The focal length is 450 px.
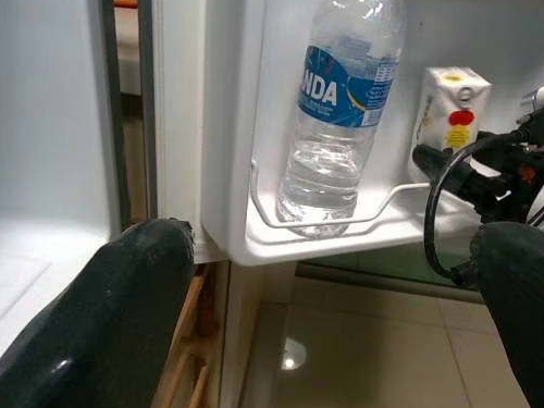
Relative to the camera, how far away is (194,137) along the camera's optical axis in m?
0.304

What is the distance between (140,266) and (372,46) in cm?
22.2

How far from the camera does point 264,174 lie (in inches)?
13.11

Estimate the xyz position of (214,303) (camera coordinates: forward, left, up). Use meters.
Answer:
(0.572, 0.072, -0.127)

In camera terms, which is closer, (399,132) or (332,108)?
(332,108)

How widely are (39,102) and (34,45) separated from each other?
39 millimetres

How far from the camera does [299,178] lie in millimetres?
300

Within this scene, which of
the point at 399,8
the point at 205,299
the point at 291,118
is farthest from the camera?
the point at 205,299

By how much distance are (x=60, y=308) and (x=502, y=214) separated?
303 mm

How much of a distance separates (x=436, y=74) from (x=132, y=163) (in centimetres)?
23.8

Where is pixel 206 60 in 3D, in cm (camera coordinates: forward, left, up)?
(27.5, 4.0, 8.9)

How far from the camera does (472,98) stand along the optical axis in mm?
315

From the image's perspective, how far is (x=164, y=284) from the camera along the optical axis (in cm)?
8.4

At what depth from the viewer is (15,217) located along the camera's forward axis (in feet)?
1.181

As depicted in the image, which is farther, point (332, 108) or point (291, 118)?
point (291, 118)

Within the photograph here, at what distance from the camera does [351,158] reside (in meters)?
0.287

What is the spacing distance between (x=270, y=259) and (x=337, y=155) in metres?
0.088

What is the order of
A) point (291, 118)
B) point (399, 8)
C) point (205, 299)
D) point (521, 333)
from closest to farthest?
1. point (521, 333)
2. point (399, 8)
3. point (291, 118)
4. point (205, 299)

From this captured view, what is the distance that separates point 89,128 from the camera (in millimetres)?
320

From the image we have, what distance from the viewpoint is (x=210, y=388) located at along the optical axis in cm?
67.1

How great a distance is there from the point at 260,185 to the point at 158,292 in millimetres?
255

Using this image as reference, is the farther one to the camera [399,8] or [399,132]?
[399,132]

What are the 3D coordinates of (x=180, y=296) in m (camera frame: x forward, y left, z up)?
(0.096, 0.019, -0.020)
